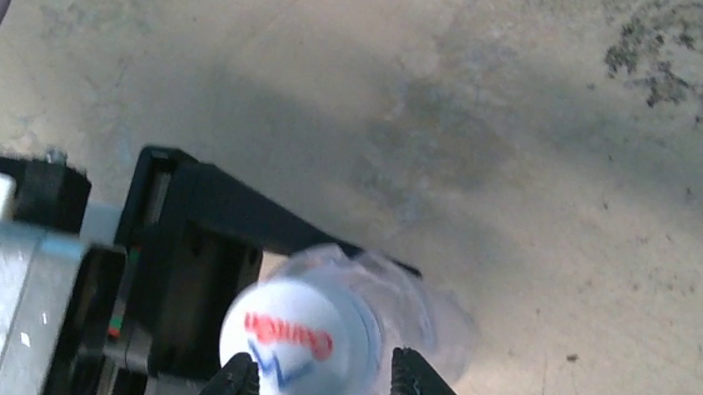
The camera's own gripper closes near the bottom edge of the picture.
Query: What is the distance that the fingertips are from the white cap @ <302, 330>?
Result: Around 1.2 centimetres
